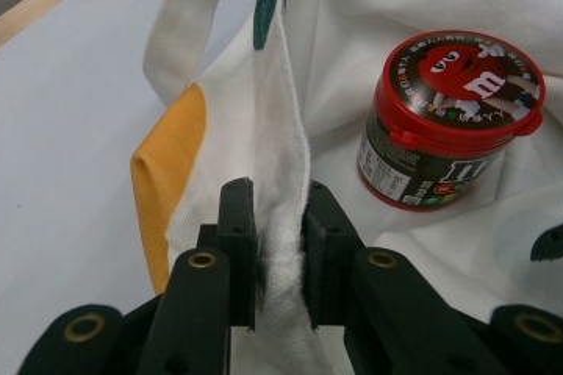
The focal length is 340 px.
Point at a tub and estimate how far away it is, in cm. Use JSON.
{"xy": [452, 117], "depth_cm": 13.6}
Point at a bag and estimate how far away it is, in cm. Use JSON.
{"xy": [272, 147], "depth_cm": 11.7}
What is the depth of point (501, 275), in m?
0.17
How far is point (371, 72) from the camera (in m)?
0.21
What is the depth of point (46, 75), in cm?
30.3
